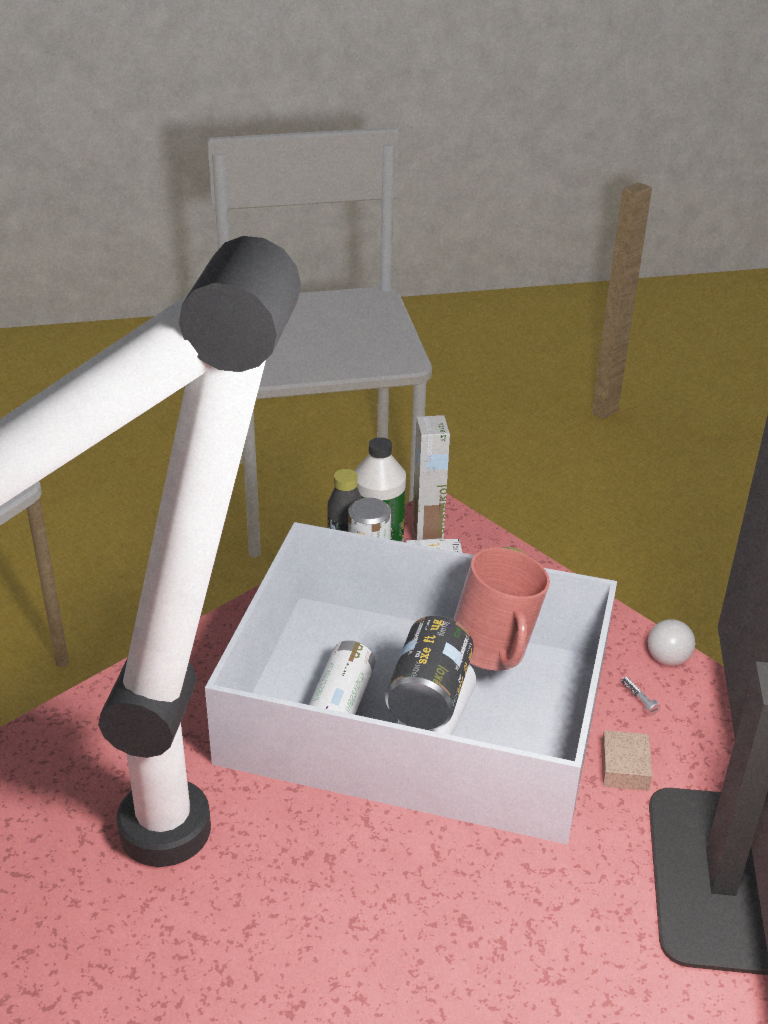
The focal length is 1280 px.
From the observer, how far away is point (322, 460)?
10.859 ft

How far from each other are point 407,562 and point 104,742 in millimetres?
416

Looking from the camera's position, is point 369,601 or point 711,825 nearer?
point 711,825

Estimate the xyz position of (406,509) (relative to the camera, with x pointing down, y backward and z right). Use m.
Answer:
(-0.004, -1.818, 0.032)

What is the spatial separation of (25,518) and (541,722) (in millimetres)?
1926

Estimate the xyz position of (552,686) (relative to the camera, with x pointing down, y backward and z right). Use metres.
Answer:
(0.209, -1.538, 0.202)

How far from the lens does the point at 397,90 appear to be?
3.635 metres

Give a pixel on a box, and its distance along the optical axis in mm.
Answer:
(626, 760), 1416 mm

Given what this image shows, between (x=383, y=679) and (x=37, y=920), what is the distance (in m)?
0.482

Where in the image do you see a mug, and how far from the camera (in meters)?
(499,612), 1.413 meters

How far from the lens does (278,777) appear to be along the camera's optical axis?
141.6 centimetres

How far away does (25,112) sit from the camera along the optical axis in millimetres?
3468

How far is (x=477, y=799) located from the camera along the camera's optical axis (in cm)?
135.1

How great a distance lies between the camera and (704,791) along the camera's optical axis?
1.403 metres

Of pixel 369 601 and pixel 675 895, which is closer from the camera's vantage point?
pixel 675 895

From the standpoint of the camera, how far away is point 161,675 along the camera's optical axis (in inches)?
46.37

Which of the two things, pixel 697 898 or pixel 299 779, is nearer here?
pixel 697 898

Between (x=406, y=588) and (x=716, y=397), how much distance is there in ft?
7.299

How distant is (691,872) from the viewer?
1317 mm
